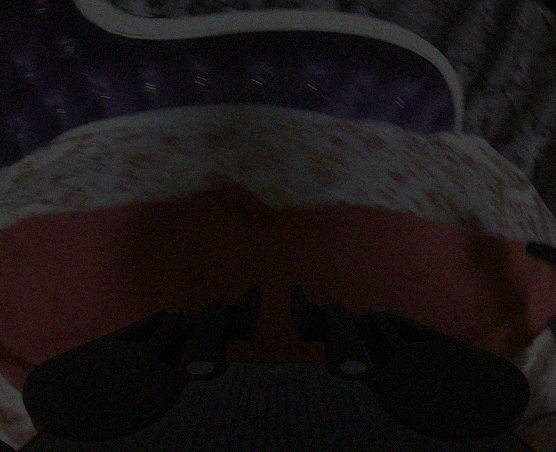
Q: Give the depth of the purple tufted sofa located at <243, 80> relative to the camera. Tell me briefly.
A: About 40.6 cm.
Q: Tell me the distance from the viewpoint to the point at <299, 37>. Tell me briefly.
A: Maybe 36.7 cm.
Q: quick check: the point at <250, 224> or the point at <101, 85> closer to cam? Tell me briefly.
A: The point at <250, 224> is nearer the lens.
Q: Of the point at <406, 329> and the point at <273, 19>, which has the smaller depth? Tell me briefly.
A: The point at <406, 329> is nearer.
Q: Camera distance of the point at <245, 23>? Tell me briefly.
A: Around 35.2 cm.
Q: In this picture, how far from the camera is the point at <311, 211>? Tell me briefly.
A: The point at <311, 211> sits about 25.2 cm away.
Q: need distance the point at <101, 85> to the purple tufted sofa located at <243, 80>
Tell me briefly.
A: ~27.6 cm
